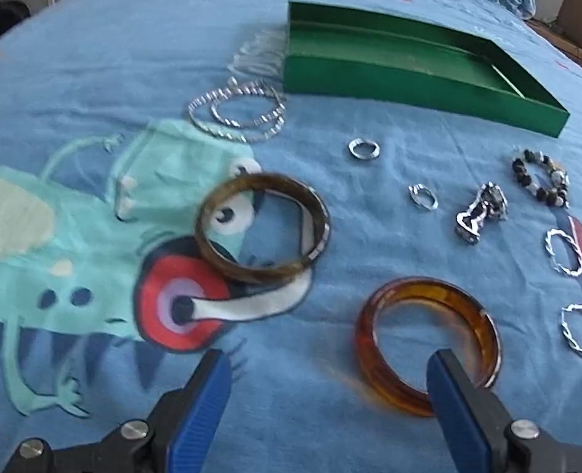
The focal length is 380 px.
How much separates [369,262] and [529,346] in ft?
0.340

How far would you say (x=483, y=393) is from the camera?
0.269ft

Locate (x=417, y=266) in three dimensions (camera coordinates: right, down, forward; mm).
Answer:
(72, 17, 205)

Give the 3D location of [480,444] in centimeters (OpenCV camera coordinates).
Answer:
(4.0, 4.5, 6.6)

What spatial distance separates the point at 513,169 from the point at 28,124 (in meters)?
0.422

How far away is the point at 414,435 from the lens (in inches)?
5.69

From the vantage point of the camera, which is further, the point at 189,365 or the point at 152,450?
the point at 189,365

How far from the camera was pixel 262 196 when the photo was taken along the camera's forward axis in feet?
0.758

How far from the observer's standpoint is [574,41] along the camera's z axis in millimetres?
1297

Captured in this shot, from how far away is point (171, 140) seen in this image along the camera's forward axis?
256 millimetres

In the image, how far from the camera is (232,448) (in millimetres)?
141

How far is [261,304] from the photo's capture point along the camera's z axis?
7.39 inches

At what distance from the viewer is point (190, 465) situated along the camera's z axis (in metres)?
0.075

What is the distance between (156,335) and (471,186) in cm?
22.6

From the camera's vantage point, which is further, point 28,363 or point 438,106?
point 438,106

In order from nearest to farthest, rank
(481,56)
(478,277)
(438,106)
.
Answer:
(478,277), (438,106), (481,56)

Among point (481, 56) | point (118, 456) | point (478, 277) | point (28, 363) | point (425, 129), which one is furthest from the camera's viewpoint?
point (481, 56)

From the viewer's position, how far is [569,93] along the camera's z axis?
1.530 feet

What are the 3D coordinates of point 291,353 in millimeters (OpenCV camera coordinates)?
(-1, 54, 170)

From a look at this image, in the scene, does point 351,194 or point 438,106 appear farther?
point 438,106

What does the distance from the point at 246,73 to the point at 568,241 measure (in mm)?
307

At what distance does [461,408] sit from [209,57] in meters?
0.371

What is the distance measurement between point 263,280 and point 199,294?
0.034 m
